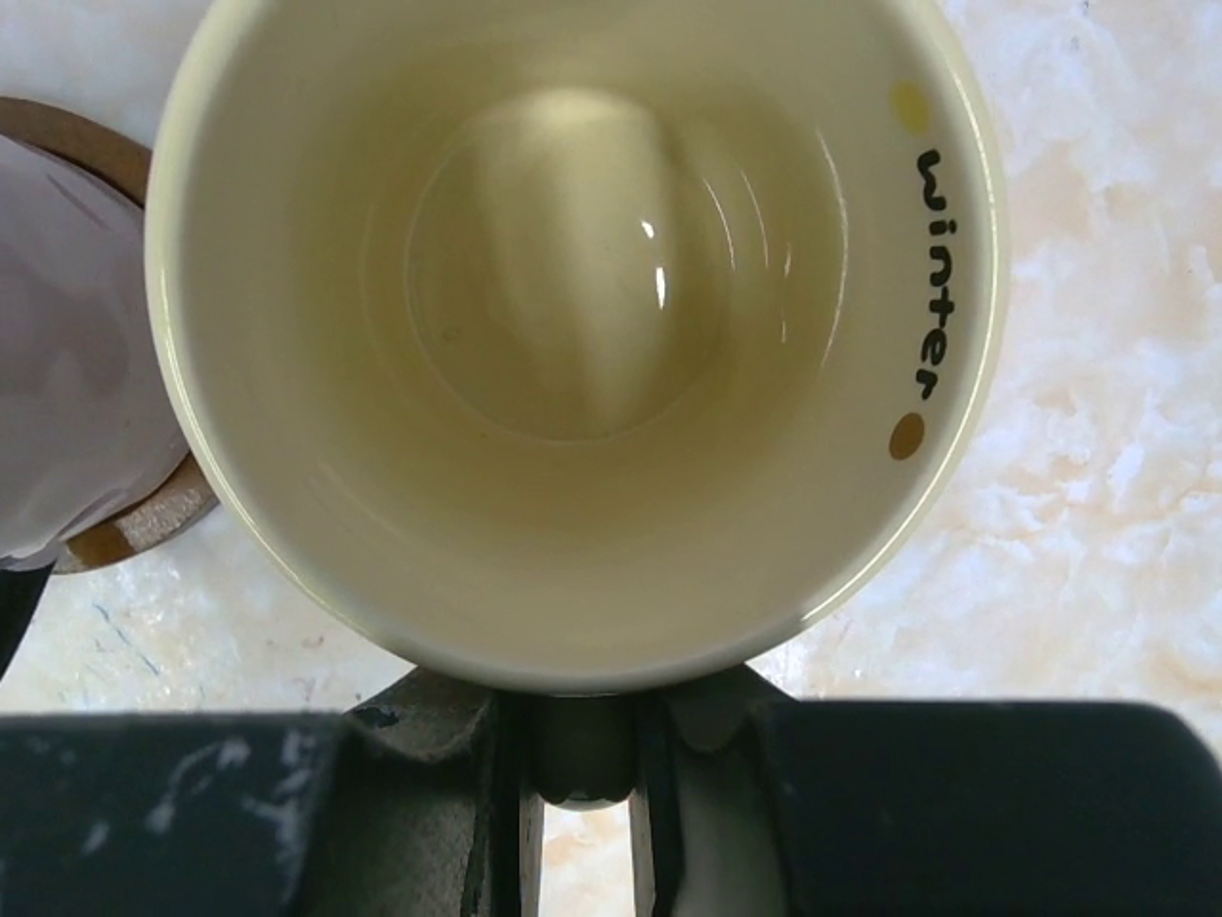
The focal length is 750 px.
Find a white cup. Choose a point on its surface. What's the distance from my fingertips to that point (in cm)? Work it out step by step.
Where the fingertips would meet: at (592, 566), depth ≈ 14.9 cm
White cup: at (579, 319), depth ≈ 14.6 cm
Ahead = object depth - fingertip depth = 14.6 - 14.9 = -0.3 cm
Right of the fingertips ≈ -0.2 cm
Down from the fingertips ≈ -4.8 cm
Total distance = sqrt(ahead^2 + right^2 + down^2) = sqrt((-0.3)^2 + (-0.2)^2 + (-4.8)^2) = 4.8 cm
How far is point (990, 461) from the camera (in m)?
0.198
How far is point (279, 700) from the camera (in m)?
0.200
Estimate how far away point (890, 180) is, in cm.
9.3
